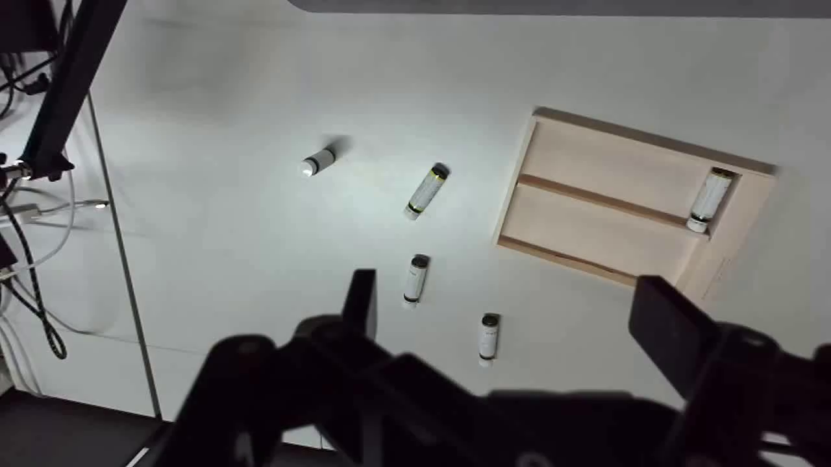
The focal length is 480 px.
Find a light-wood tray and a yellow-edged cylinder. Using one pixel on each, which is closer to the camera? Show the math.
Light-wood tray: at (730, 227), depth ≈ 57.2 cm
Yellow-edged cylinder: at (426, 191), depth ≈ 64.3 cm
Comparison: 57.2 < 64.3
Closer: light-wood tray
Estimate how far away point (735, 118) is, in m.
0.553
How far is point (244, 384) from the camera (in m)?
0.095
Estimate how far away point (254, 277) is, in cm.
77.3
